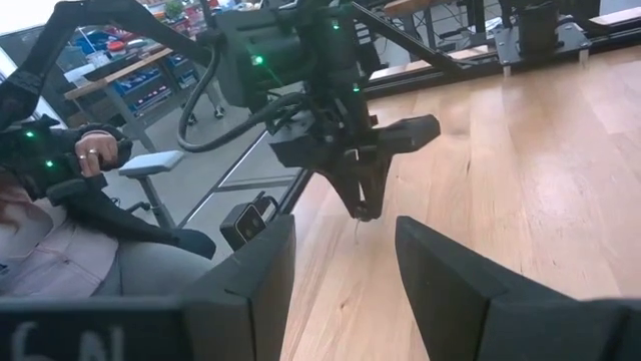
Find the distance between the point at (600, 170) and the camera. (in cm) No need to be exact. 32 centimeters, roughly.
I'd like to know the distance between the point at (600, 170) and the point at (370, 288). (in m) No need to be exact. Approximately 0.26 meters.
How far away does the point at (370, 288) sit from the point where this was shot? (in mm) 308 millimeters, roughly.
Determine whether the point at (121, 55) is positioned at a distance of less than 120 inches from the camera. no
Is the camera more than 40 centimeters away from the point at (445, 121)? yes
